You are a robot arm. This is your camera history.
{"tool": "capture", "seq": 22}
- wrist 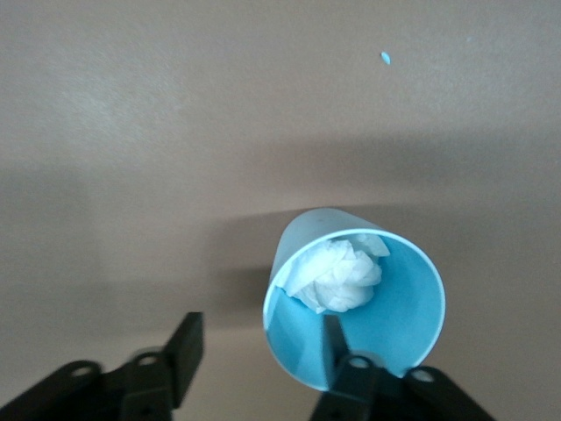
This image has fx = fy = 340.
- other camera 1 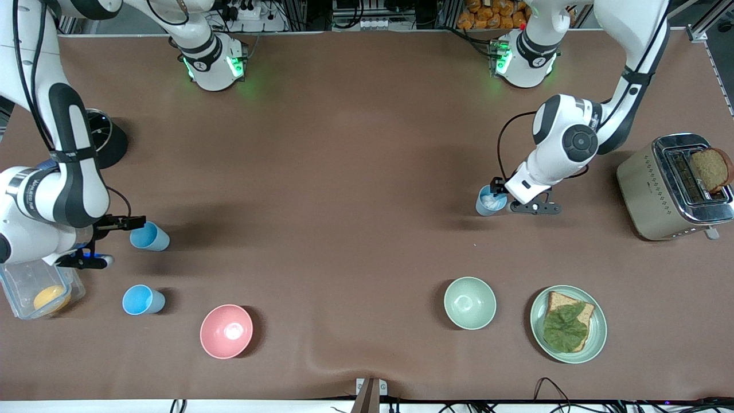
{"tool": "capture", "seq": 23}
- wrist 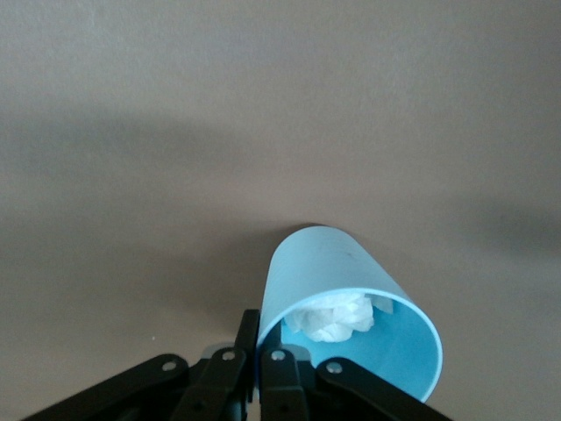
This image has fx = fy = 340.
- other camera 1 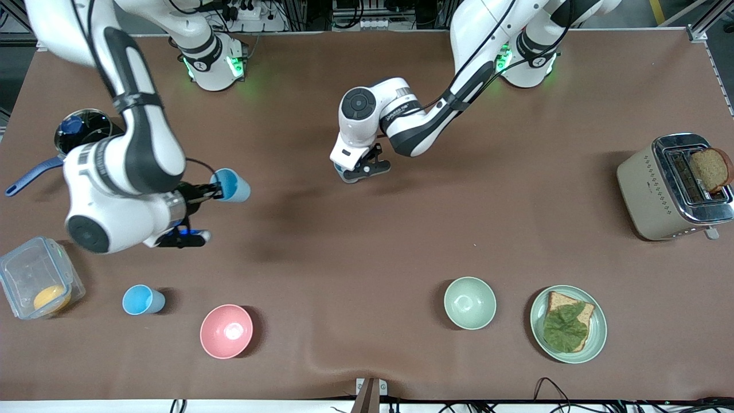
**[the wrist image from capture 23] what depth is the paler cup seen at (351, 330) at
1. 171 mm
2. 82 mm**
1

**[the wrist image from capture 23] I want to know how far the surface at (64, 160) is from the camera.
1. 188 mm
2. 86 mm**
1

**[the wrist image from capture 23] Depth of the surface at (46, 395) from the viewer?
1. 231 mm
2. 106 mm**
1

